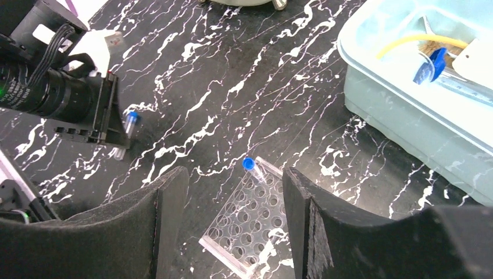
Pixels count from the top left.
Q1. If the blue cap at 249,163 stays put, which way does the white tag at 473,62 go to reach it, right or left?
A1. left

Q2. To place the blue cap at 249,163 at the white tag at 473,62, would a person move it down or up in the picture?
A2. up

